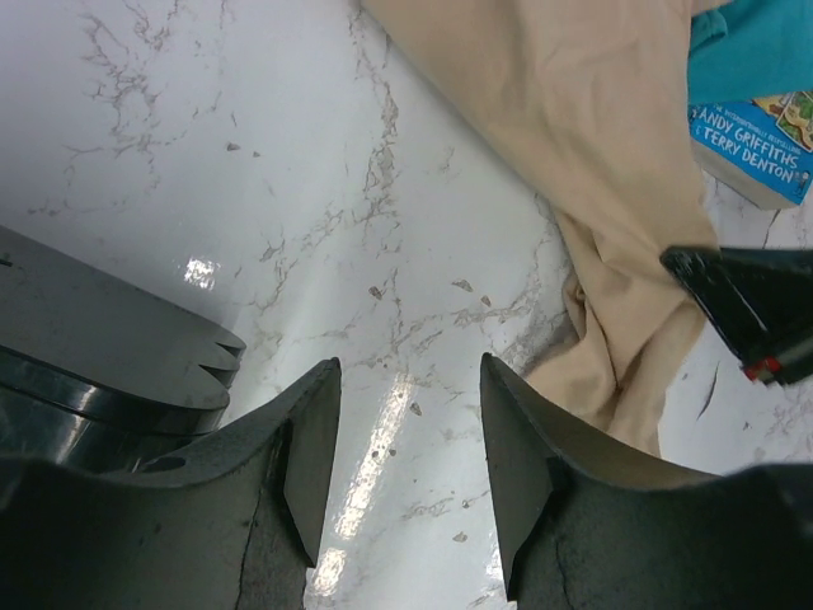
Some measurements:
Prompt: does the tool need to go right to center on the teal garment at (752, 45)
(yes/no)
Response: Yes.

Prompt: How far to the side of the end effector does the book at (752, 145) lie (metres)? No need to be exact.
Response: 0.26 m right.

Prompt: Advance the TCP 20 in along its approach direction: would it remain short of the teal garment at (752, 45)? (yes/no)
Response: No.

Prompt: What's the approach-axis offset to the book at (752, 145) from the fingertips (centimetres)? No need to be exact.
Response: 25 cm.

